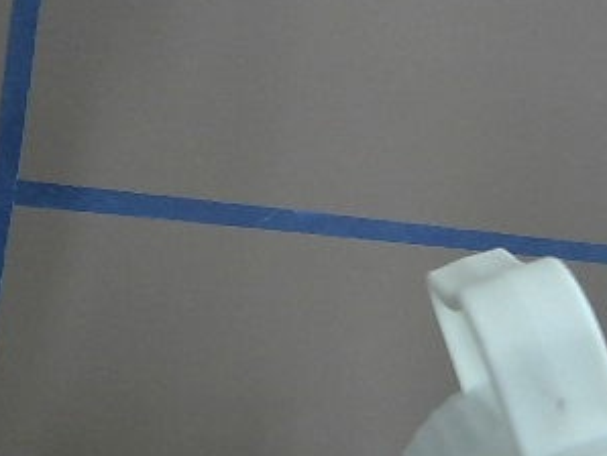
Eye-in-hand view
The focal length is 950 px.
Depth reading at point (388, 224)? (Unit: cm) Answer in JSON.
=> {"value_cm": 43.1}
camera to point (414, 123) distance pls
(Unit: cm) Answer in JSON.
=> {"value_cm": 42.7}
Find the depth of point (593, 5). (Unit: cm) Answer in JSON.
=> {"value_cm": 45.5}
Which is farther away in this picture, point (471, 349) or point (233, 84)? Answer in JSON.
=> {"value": "point (233, 84)"}
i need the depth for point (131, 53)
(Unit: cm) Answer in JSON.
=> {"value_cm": 37.1}
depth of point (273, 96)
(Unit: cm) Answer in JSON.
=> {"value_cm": 39.8}
